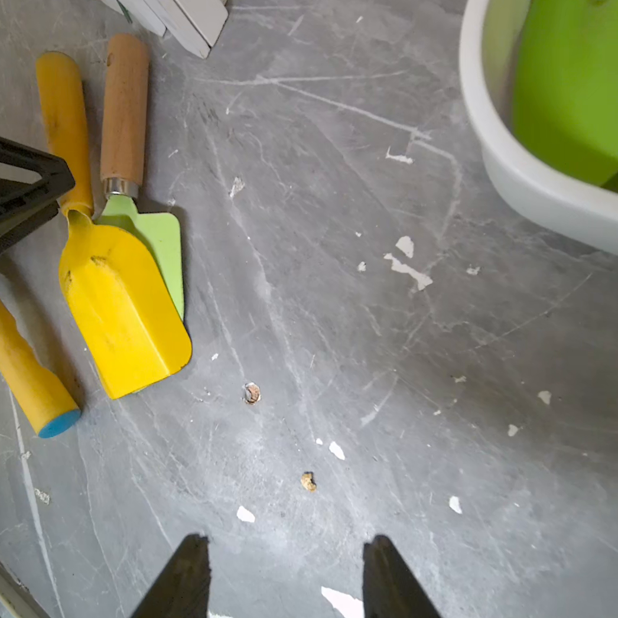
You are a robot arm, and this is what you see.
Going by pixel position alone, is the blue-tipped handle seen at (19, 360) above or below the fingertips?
above
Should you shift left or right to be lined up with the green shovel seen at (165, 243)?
left
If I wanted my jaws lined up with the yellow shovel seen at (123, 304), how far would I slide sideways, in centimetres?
left by 8.4 centimetres
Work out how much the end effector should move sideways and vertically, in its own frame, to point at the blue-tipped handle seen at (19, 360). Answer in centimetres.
left by 15.7 centimetres / down by 3.5 centimetres
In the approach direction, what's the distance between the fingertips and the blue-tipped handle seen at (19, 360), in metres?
approximately 0.143 metres
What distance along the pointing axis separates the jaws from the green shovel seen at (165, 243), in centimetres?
approximately 15.6 centimetres
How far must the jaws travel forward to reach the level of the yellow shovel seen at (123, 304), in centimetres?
approximately 13.4 centimetres
